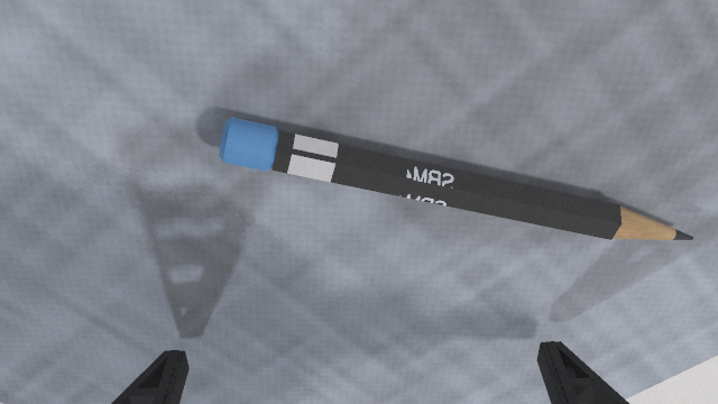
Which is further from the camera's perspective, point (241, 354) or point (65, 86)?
point (241, 354)

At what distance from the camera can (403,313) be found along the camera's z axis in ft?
0.500

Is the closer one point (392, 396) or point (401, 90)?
point (401, 90)

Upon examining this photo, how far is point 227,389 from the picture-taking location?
167 millimetres

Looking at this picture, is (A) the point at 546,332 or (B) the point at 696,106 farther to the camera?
(A) the point at 546,332

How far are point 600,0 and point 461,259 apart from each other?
0.062 metres

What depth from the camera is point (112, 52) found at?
4.39 inches

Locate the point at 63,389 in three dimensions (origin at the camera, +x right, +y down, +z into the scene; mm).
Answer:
(-78, 50, 165)

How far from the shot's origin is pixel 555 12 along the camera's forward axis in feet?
0.359

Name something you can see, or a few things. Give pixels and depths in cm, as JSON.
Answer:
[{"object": "pencil", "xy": [432, 183], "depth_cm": 12.0}]

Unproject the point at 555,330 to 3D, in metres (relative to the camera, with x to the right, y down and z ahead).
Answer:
(0.050, 0.032, 0.157)

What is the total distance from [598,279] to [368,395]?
0.223 feet

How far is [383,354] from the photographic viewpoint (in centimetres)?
16.1

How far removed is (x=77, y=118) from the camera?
0.119 m

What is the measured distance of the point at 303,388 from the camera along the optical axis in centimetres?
16.8

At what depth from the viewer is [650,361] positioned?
0.543ft

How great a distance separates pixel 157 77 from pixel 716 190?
11.6 centimetres

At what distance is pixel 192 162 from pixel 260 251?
2.6cm
